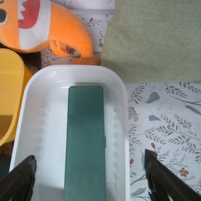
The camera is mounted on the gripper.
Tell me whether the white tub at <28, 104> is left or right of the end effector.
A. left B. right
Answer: A.
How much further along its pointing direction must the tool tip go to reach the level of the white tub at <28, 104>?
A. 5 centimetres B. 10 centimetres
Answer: B.
